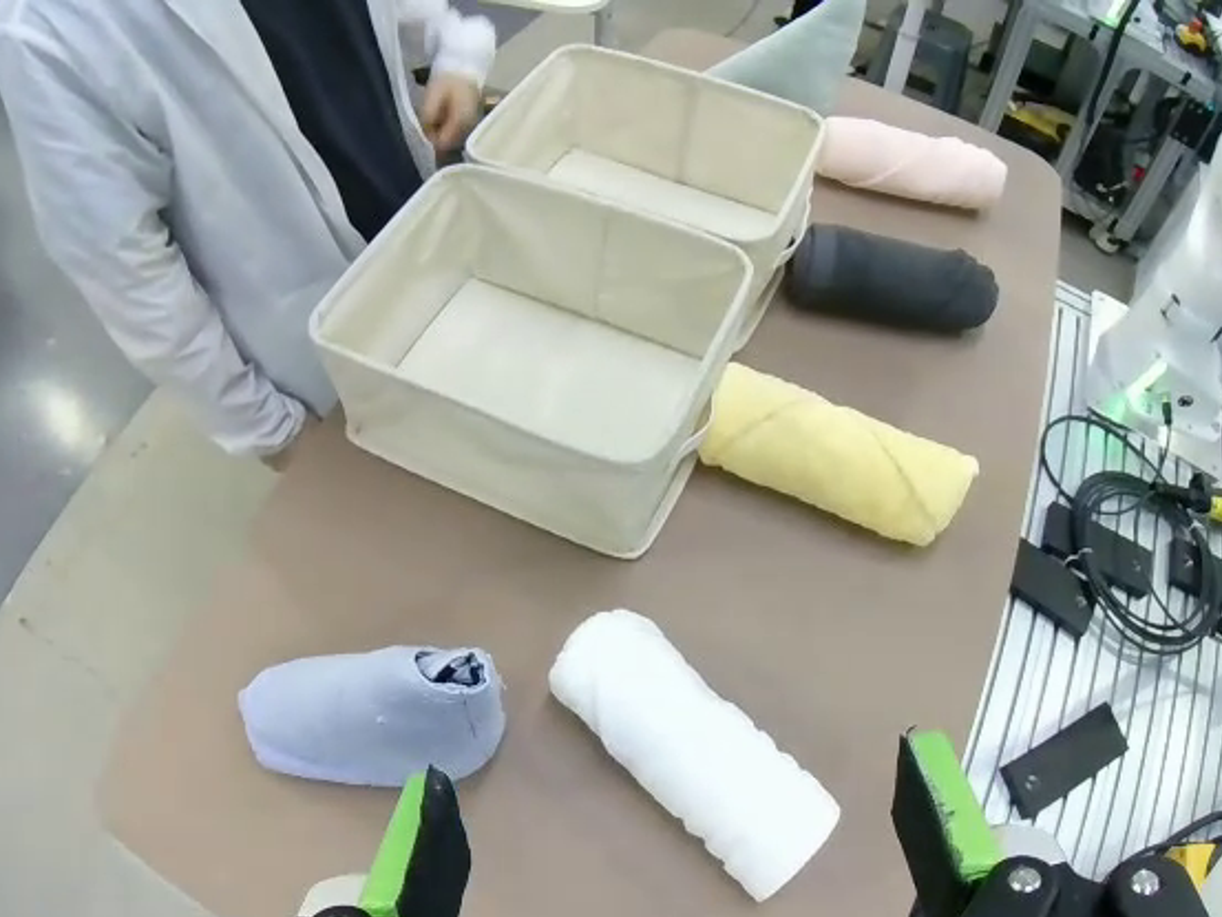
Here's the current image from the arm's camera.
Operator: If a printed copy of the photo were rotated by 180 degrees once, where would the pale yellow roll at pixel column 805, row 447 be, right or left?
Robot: Left.
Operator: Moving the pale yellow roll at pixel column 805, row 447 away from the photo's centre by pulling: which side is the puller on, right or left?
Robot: Right.
